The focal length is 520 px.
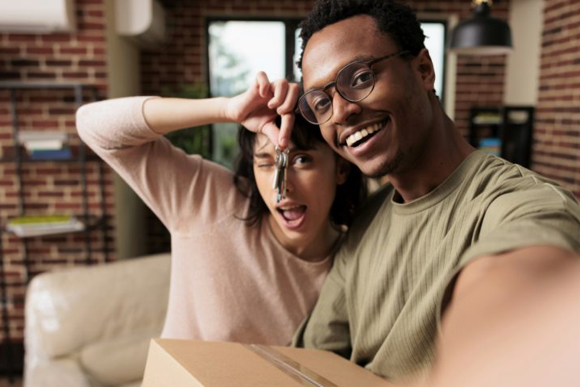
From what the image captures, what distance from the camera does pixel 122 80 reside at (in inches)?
151

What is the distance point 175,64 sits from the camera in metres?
4.62

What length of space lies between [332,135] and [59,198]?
114 inches

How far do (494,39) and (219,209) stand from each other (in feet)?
7.29

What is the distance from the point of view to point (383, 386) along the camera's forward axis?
0.69 metres

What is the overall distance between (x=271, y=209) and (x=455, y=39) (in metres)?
2.21

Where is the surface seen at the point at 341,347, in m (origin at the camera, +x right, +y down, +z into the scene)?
(0.11, 0.32, 1.06)

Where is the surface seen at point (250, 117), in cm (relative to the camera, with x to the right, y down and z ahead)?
(-9, -16, 113)

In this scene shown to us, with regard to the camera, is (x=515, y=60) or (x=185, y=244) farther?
(x=515, y=60)

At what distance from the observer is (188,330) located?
128cm

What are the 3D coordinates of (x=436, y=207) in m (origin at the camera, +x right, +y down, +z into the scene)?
(0.24, 0.02, 0.85)

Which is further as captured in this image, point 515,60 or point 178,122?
point 515,60

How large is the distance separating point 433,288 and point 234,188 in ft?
2.32

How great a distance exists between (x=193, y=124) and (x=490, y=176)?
2.14 feet

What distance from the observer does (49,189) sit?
11.0 ft

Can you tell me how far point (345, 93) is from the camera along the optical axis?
2.81 ft

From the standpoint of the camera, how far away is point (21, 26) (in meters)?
3.06

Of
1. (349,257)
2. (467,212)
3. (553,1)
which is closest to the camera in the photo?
(467,212)

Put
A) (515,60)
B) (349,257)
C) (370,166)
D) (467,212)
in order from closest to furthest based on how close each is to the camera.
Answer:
(467,212), (370,166), (349,257), (515,60)

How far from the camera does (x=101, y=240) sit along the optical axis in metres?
3.45

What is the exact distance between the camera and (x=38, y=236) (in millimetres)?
3342

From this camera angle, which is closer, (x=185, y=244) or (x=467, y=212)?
(x=467, y=212)

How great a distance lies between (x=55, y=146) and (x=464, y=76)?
3516 mm
